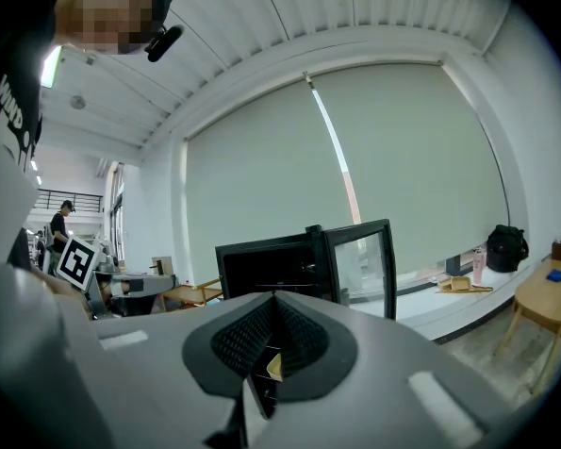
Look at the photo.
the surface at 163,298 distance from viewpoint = 118 cm.
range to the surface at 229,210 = 139 cm.
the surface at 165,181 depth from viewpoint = 158 cm.
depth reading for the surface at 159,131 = 160 cm.
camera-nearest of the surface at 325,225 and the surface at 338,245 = The surface at 338,245.
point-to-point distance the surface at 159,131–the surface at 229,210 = 196 cm.
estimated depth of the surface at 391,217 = 92 cm.
